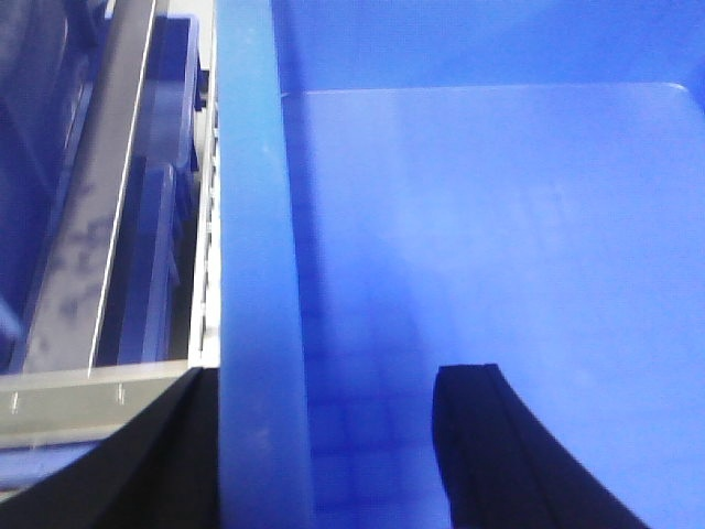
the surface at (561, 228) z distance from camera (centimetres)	31.2
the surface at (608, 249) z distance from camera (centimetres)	30.9
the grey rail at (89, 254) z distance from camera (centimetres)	34.2
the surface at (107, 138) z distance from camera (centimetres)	39.6
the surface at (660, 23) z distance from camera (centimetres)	32.0
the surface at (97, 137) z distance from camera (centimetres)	39.6
